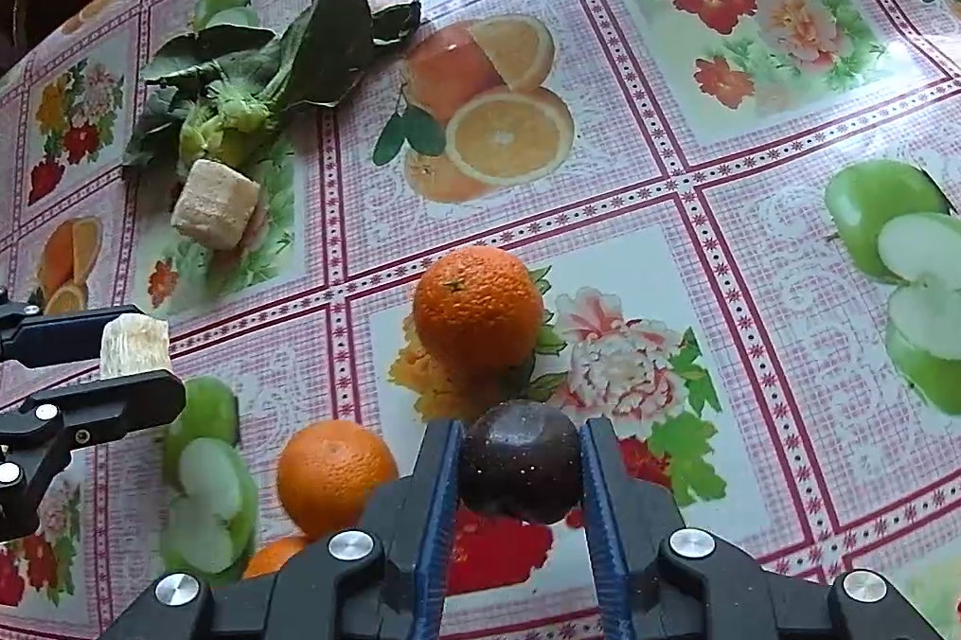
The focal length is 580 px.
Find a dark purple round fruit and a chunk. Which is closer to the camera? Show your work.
Dark purple round fruit: at (520, 458), depth ≈ 11.4 cm
Chunk: at (133, 346), depth ≈ 17.0 cm
Depths: 11.4 < 17.0
Answer: dark purple round fruit
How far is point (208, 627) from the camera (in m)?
0.062
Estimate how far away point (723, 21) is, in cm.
20.7
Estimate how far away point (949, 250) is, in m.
0.143
